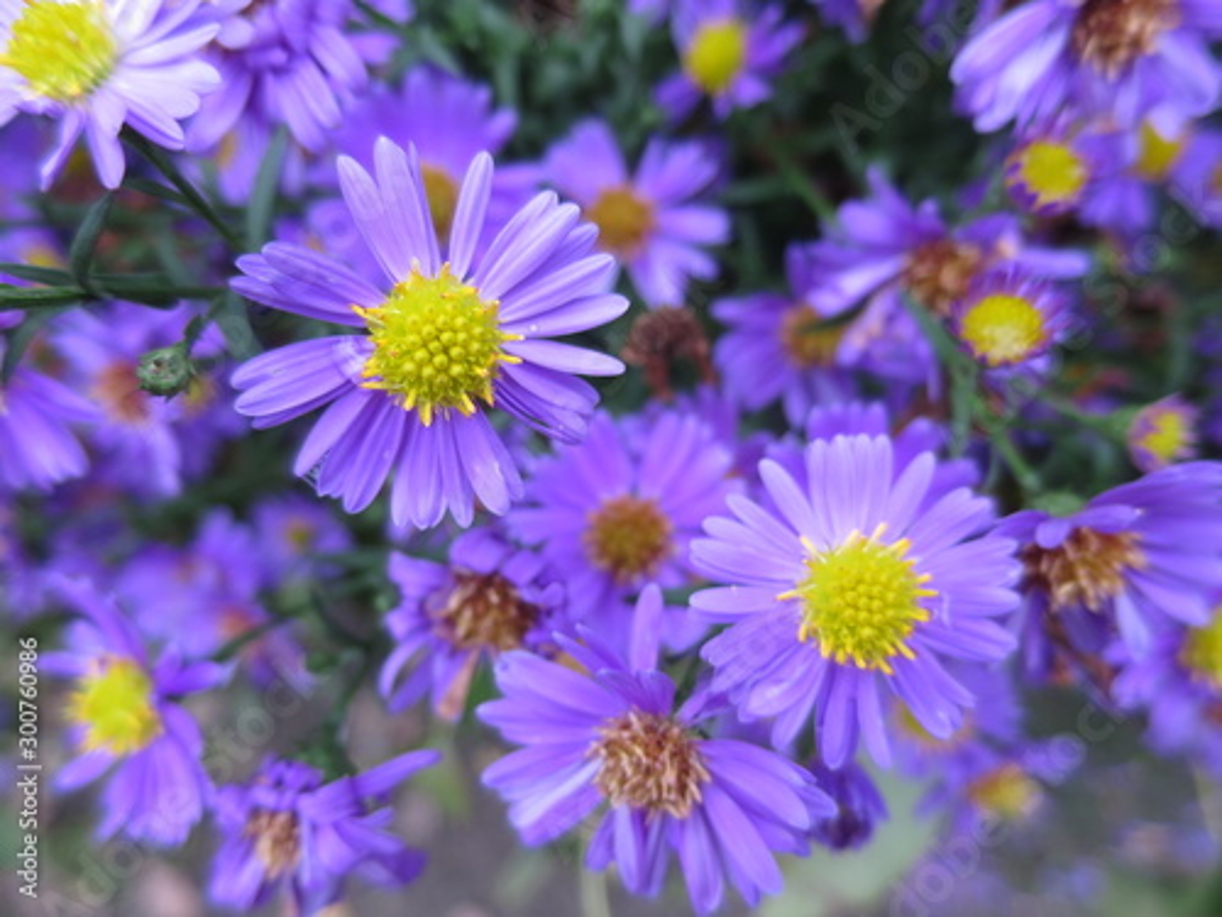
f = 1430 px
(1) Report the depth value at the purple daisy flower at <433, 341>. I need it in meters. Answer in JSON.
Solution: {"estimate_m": 0.103}
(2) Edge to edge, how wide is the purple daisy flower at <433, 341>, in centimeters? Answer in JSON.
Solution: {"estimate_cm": 2.8}
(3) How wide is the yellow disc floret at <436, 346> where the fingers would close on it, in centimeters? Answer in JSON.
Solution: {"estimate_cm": 1.1}
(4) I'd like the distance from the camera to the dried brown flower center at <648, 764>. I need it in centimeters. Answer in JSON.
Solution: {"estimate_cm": 10.8}
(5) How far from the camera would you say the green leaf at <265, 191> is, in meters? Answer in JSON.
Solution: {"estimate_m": 0.120}
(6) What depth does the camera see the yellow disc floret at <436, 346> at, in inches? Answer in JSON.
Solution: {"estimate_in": 4.0}
